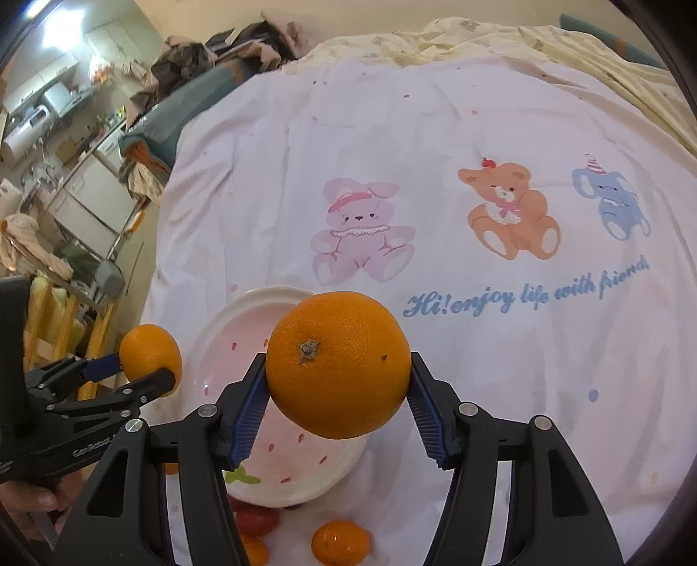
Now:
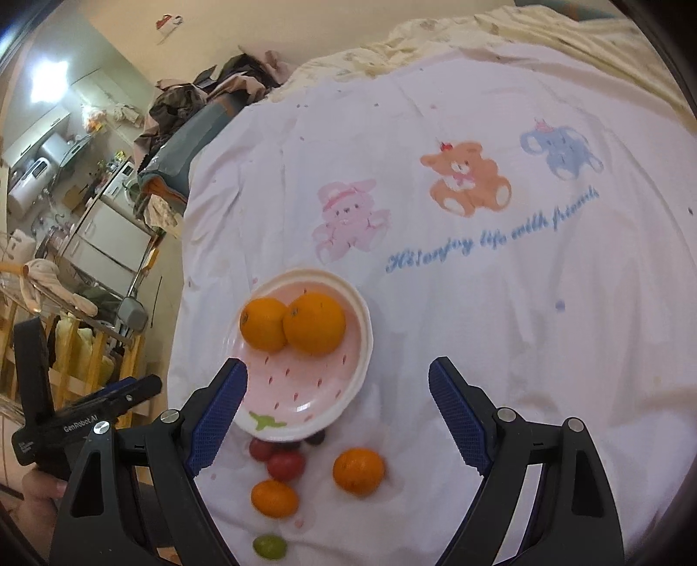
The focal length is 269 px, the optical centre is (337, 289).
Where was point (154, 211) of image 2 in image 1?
[139, 176]
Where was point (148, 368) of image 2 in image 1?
[118, 338]
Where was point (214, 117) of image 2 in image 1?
[219, 81]
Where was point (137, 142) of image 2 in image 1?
[133, 99]
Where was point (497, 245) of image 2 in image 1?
[538, 305]
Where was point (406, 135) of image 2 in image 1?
[440, 138]
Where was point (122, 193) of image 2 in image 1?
[116, 150]
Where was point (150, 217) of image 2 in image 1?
[134, 183]
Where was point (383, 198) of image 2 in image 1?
[407, 212]
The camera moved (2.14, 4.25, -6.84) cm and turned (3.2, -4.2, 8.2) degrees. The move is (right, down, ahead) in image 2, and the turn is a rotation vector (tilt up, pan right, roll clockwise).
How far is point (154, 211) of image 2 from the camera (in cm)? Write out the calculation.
In image 1: (139, 176)
Lens distortion: too large to triangulate
Depth ≈ 73.8 cm
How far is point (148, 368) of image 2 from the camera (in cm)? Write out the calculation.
In image 1: (118, 338)
Lens distortion: too large to triangulate
Depth ≈ 131.2 cm
